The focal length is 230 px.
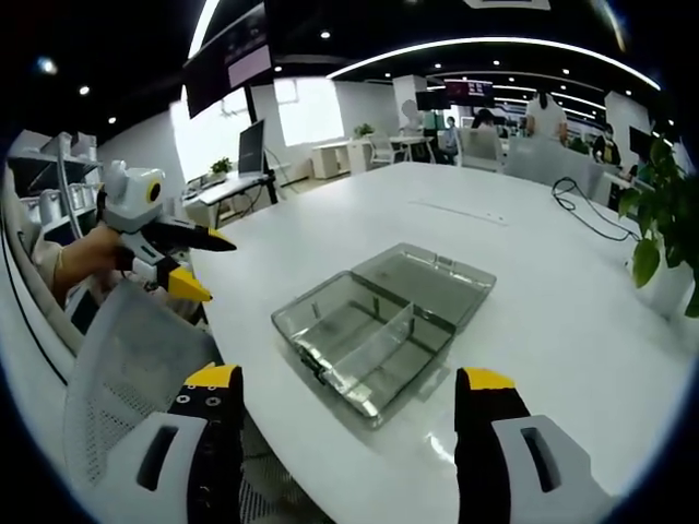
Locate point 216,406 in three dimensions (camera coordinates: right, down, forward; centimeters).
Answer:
(-6.8, 7.1, 8.7)

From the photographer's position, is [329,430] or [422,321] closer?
[329,430]

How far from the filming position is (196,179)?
3.013 meters

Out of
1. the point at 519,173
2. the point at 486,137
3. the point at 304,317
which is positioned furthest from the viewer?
the point at 486,137

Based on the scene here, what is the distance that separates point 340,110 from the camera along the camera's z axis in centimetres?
468.6

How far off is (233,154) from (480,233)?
188.31 inches

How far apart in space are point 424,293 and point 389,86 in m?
7.053

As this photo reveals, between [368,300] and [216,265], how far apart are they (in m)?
0.389

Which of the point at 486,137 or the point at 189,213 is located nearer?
the point at 486,137

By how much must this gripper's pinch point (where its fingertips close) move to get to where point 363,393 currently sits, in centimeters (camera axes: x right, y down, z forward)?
(0.8, 5.9, 7.2)

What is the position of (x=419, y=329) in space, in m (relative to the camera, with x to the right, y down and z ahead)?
(0.074, 0.066, 0.232)

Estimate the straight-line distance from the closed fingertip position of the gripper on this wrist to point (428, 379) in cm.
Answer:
11.3

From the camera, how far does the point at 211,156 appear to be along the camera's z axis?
357.2 centimetres

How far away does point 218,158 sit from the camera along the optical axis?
12.051ft

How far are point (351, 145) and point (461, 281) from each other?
157.04 inches

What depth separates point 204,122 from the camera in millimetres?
3214

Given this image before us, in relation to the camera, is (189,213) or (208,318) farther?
(189,213)

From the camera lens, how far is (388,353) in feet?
0.754

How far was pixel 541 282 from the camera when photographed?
0.877ft

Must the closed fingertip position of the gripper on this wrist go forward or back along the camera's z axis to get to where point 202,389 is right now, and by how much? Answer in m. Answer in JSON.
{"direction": "back", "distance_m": 0.027}

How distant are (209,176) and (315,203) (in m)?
2.878

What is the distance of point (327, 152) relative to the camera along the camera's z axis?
429.0 cm

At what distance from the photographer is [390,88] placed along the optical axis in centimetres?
505.2

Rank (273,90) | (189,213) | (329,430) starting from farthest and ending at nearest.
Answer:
(273,90) > (189,213) > (329,430)

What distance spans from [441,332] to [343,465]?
0.154m

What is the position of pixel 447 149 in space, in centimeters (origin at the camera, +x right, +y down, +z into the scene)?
(163.8, -199.9, 330.5)

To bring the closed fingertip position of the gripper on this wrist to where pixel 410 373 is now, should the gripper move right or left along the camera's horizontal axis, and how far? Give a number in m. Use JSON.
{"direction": "right", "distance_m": 0.055}
